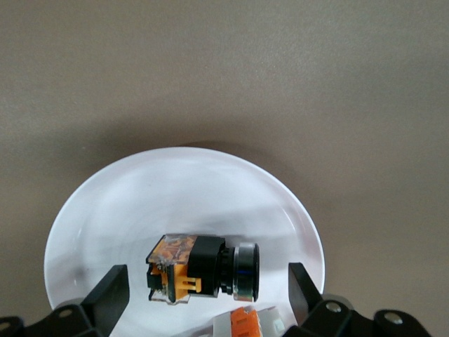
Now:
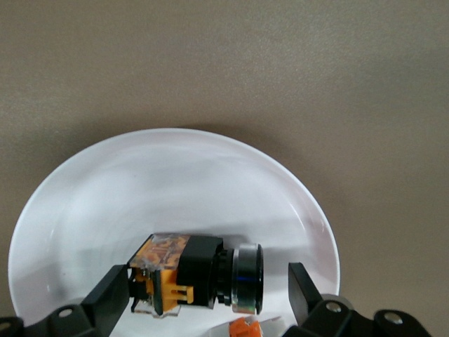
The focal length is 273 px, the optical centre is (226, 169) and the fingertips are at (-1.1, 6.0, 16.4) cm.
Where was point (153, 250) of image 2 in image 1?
[167, 248]
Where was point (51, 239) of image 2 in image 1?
[78, 238]
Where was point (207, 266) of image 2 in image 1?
[212, 261]
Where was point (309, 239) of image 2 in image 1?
[299, 238]
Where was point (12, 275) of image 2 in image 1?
[46, 270]
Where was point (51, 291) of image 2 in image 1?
[77, 284]
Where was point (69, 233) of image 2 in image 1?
[94, 234]
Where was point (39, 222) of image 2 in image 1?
[68, 224]
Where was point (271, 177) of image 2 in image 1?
[266, 187]
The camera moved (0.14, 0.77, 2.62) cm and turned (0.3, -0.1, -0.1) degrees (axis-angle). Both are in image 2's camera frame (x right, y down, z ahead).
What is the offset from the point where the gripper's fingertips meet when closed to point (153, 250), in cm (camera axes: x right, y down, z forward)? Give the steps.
Same point in image 1: (167, 248)
Lens distortion: small
With the camera's turn undone = (167, 248) rotated by (-0.3, 0.1, 0.1) degrees = (167, 249)
Disparity in x = 167 - 153 = 14 px
Pixels from centre = 167 - 226 = -59 px
Depth = (focal length · move right - pixels from centre · move ahead) / disparity = (273 · 0.14 - (-59) · 2.62) / 14 = (38.22 - (-154.58)) / 14 = 192.8 / 14 = 13.8 cm
Right of the camera = (x - centre x) · depth / focal length = (153 - 226) · 13.8 / 273 = -3.7 cm
Down from the camera = (y - centre y) · depth / focal length = (250 - 169) · 13.8 / 273 = 4.1 cm
From the fingertips = (right, down, depth) - fingertips = (-3.7, 4.1, 13.8) - (-1.1, 6.0, 16.4) = (-2.6, -1.9, -2.6) cm
Would the fingertips close on that exact spot? no
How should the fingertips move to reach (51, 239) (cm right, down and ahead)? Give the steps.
Same point in image 1: (78, 238)
Lens distortion: small
With the camera's turn undone = (78, 238) rotated by (-0.3, 0.1, 0.1) degrees = (78, 239)
Disparity in x = 78 - 51 = 27 px
Pixels from centre = 78 - 226 = -148 px
Depth = (focal length · move right - pixels from centre · move ahead) / disparity = (273 · 0.14 - (-148) · 2.62) / 27 = (38.22 - (-387.76)) / 27 = 425.98 / 27 = 15.8 cm
Right of the camera = (x - centre x) · depth / focal length = (51 - 226) · 15.8 / 273 = -10.1 cm
Down from the camera = (y - centre y) · depth / focal length = (239 - 169) · 15.8 / 273 = 4.1 cm
From the fingertips = (right, down, depth) - fingertips = (-10.1, 4.1, 15.8) - (-1.1, 6.0, 16.4) = (-9.0, -1.9, -0.6) cm
Would the fingertips close on that exact spot? no
